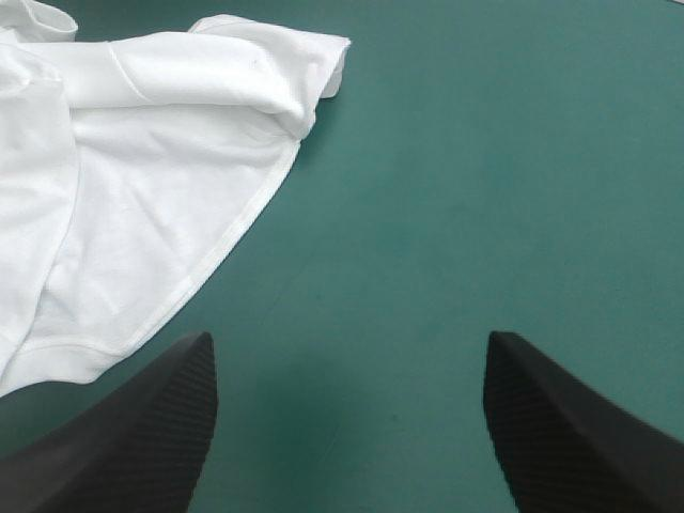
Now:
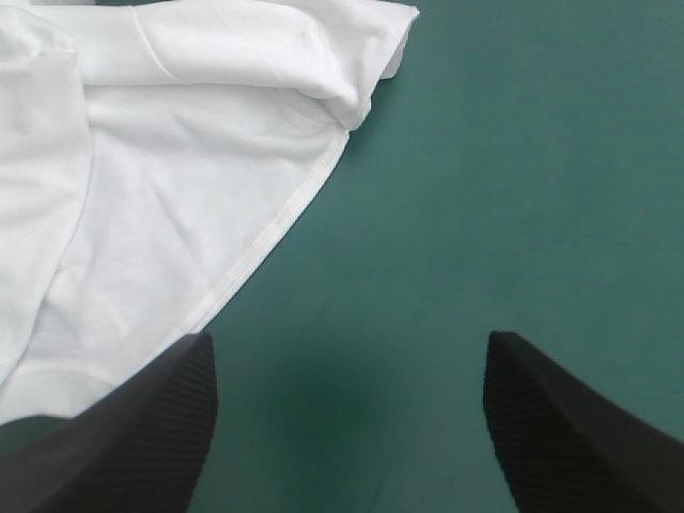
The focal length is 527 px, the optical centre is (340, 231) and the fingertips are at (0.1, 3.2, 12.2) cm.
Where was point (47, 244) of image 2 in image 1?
[44, 241]
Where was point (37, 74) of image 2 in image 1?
[29, 99]
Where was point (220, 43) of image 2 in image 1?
[186, 70]
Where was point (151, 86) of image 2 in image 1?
[128, 107]
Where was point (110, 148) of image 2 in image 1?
[94, 160]
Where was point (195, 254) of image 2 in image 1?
[172, 247]
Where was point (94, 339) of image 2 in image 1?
[89, 318]
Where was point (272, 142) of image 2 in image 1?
[233, 151]
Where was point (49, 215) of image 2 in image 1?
[44, 217]
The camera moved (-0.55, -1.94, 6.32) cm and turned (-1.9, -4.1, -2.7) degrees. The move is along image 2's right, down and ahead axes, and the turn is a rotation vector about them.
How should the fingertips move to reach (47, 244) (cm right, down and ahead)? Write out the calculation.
Match in image 1: (44, 241)
Lens distortion: small
Without the rotation = (44, 241) rotated by (1.9, 4.1, 2.7) degrees = (92, 211)
Parallax in x = 92 - 47 = 45 px
Pixels from centre = 92 - 340 = -248 px
Depth = (focal length * move right - pixels from centre * move ahead) / parallax = (527 * (-0.55) - (-248) * 6.32) / 45 = (-289.85 - (-1567.36)) / 45 = 1277.51 / 45 = 28.4 cm
Right of the camera ~ -15.6 cm
Down from the camera ~ 0.7 cm
From the fingertips = (right, down, depth) - fingertips = (-15.6, 0.7, 28.4) - (0.1, 3.2, 12.2) = (-15.7, -2.5, 16.2) cm
Is that point where the fingertips would close? no
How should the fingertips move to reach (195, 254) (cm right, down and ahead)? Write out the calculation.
Match in image 1: (172, 247)
Lens distortion: small
Without the rotation = (172, 247) rotated by (1.9, 4.1, 2.7) degrees = (213, 222)
Parallax in y = 222 - 254 = -32 px
Pixels from centre = 222 - 231 = -9 px
Depth = (focal length * move down - pixels from centre * move ahead) / parallax = (527 * (-1.94) - (-9) * 6.32) / (-32) = (-1022.38 - (-56.88)) / (-32) = -965.5 / (-32) = 30.2 cm
Right of the camera = (x - centre x) * depth / focal length = (195 - 340) * 30.2 / 527 = -8.3 cm
Down from the camera = (y - centre y) * depth / focal length = (254 - 231) * 30.2 / 527 = 1.3 cm
From the fingertips = (right, down, depth) - fingertips = (-8.3, 1.3, 30.2) - (0.1, 3.2, 12.2) = (-8.4, -1.9, 18.0) cm
Is that point where the fingertips would close? no
